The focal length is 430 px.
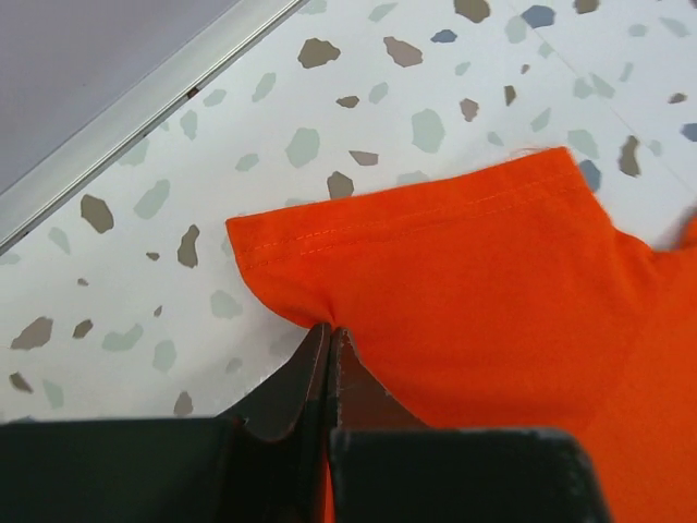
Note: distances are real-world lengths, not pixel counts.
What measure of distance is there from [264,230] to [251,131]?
4.8 centimetres

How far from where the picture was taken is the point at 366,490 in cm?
3.0

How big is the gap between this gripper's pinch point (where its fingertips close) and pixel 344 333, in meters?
0.01

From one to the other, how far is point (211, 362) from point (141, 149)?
0.343 feet

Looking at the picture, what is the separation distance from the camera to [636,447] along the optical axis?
0.17 meters

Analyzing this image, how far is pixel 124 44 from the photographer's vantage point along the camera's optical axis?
18.9cm

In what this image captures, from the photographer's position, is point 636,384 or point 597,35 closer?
point 636,384

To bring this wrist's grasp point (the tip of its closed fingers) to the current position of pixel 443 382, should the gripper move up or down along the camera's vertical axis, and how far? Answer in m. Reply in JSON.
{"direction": "down", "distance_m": 0.025}

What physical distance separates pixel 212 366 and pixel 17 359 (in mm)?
89

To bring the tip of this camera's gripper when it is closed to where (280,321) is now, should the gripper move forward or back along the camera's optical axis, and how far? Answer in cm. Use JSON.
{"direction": "forward", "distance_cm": 4.1}

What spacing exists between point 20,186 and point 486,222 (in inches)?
8.58

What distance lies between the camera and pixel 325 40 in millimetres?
202

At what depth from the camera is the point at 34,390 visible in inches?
7.40

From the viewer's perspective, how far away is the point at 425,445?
0.107 feet

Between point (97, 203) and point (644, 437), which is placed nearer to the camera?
point (644, 437)

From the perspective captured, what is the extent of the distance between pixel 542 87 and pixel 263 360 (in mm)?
180

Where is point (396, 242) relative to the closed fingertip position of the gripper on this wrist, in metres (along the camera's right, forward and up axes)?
(0.026, 0.038, 0.034)

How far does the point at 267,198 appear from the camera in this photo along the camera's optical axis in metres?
0.20

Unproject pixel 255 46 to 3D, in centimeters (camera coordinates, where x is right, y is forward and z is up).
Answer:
(-4.8, 20.2, 10.5)

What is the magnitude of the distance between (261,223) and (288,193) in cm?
1.9

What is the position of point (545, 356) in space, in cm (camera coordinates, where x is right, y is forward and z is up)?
(8.0, 17.9, -3.9)

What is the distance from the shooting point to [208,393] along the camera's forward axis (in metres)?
0.19

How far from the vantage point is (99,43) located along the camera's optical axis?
182 mm

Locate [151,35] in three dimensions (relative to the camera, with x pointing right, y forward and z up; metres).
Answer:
(-0.094, 0.195, 0.106)
